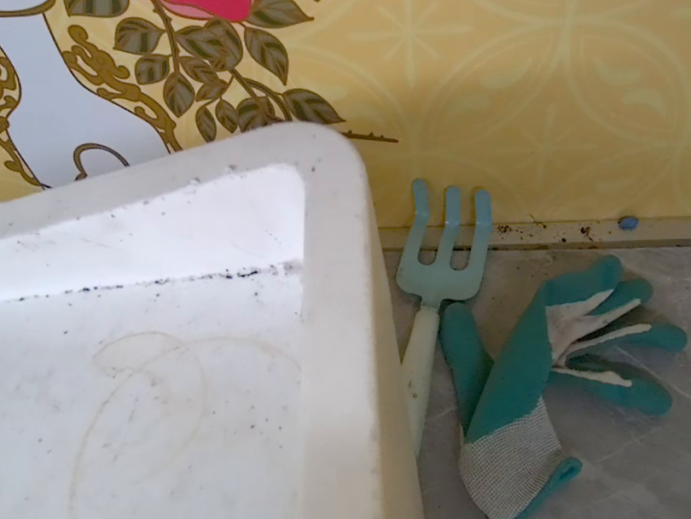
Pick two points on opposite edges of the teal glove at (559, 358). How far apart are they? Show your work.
Physical span ≈ 15.4 cm
Edge pixels: (462, 430), (651, 292)
Apparent span = √((651 - 462)² + (430 - 292)²) = 234 px
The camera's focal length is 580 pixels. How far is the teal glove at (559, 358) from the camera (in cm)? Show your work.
Distance = focal length · physical span / apparent span = 580 · 15.4 / 234 = 38.2 cm
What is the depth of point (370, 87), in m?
0.38
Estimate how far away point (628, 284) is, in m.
0.38
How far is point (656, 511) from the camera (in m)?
0.34
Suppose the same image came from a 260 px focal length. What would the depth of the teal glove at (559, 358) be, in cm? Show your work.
Distance = focal length · physical span / apparent span = 260 · 15.4 / 234 = 17.1 cm
